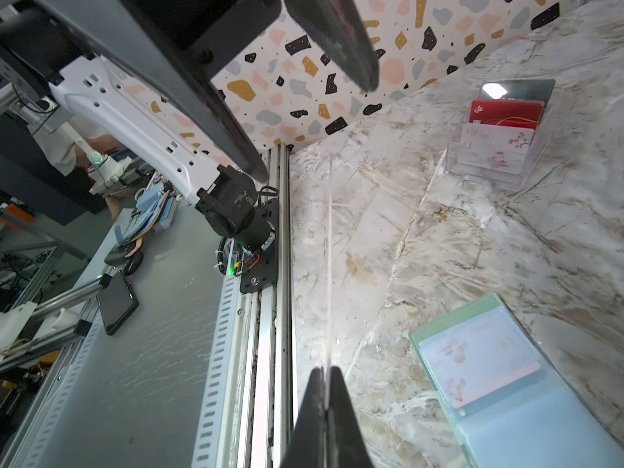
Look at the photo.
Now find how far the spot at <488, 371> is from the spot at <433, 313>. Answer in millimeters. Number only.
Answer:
73
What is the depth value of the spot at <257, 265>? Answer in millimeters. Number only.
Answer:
468
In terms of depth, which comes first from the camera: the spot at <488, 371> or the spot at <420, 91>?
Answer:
spot at <488, 371>
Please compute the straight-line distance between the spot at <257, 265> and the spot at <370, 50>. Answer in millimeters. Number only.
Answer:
415
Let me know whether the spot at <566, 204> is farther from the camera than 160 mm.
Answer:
Yes
